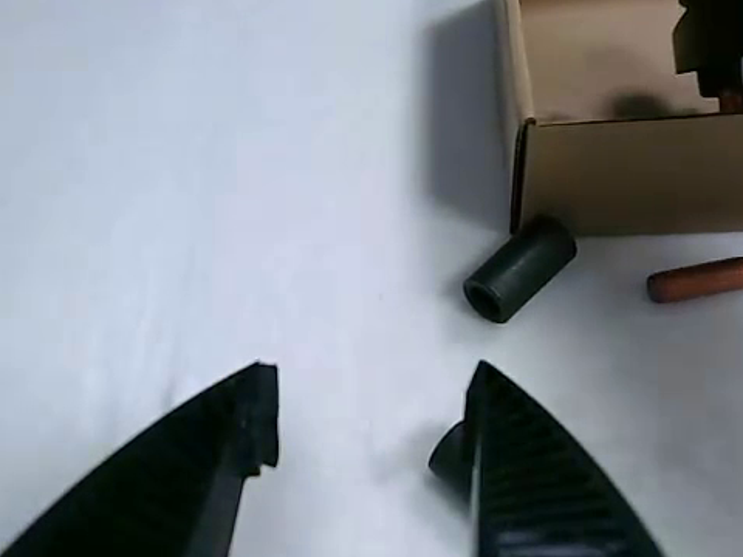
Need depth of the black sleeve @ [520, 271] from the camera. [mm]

210 mm

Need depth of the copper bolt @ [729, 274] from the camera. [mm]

203 mm

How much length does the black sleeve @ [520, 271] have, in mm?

38 mm

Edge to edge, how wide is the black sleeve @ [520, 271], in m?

0.017 m

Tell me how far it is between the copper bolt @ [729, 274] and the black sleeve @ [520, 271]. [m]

0.059 m

